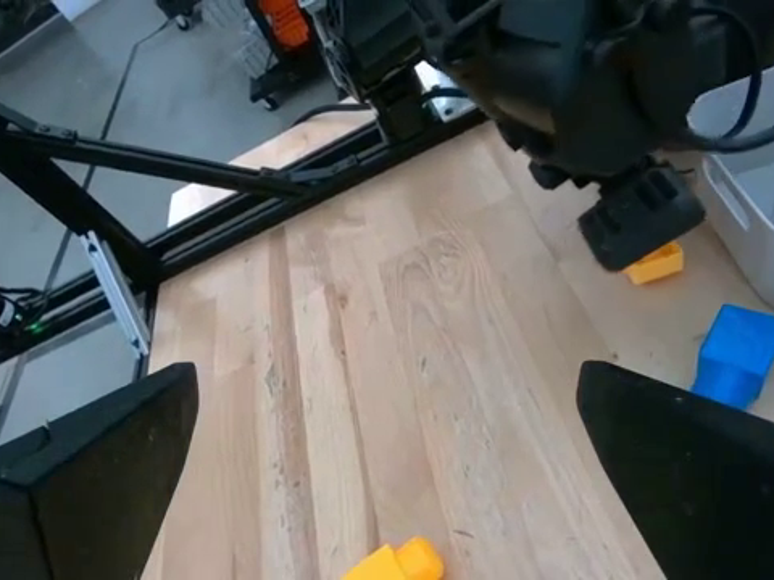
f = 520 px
gripper pushed 10 cm where it points... still short of the blue block? (yes/no) Answer: yes
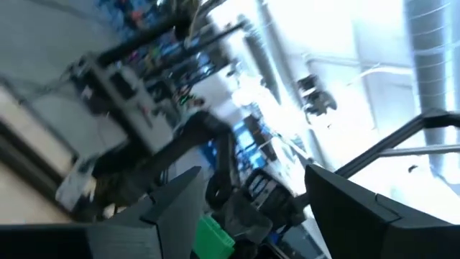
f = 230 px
gripper pushed 12 cm where it points... still short of the green block near [214, 237]? (yes/no) Answer: no
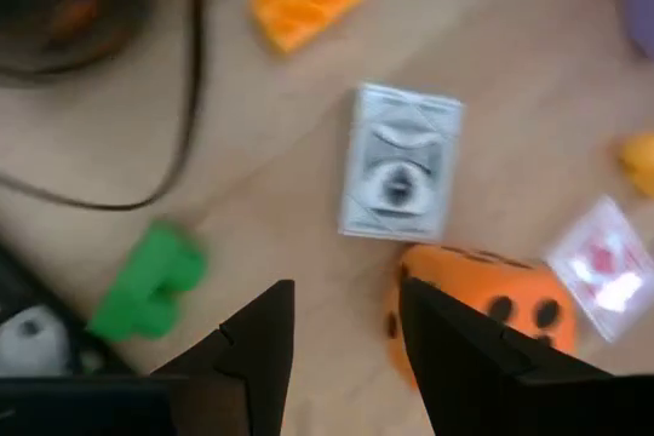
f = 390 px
gripper pushed 4 cm where it points... still short of the orange die near [498, 304]? (yes/no) Answer: yes
